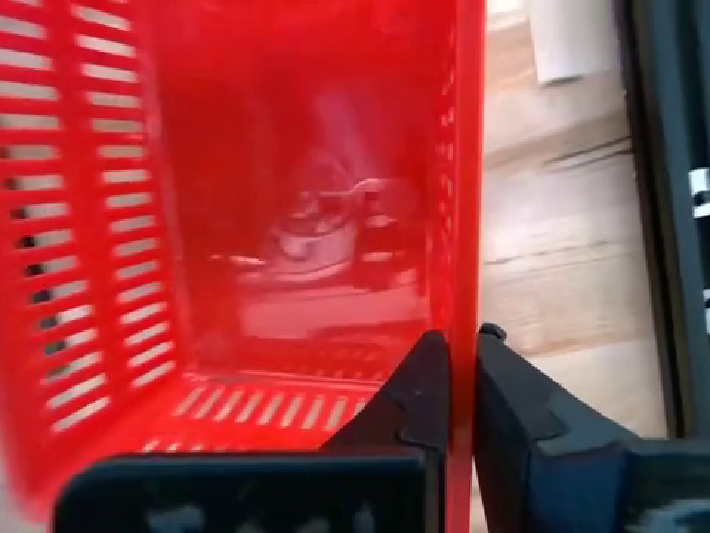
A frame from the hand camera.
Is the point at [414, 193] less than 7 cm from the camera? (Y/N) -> N.
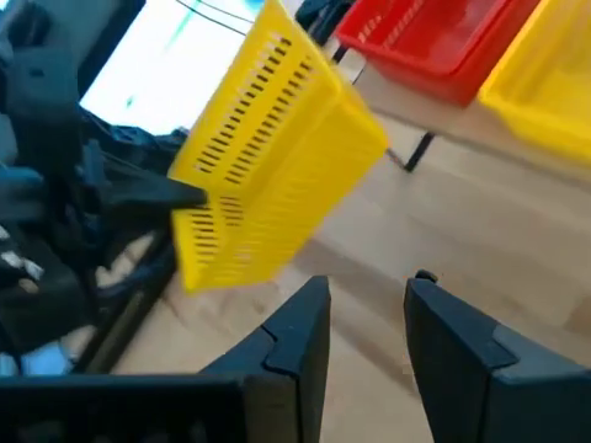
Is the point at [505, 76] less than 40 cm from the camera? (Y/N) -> Y.
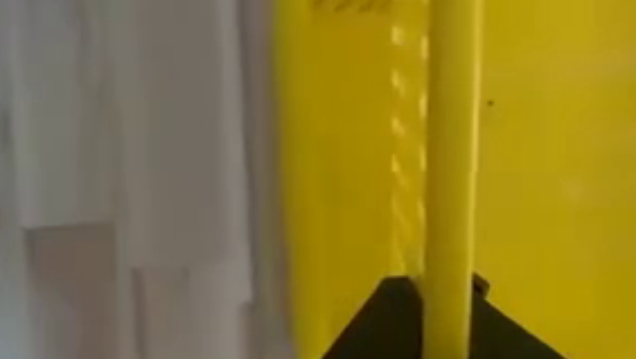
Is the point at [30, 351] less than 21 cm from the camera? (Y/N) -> N.
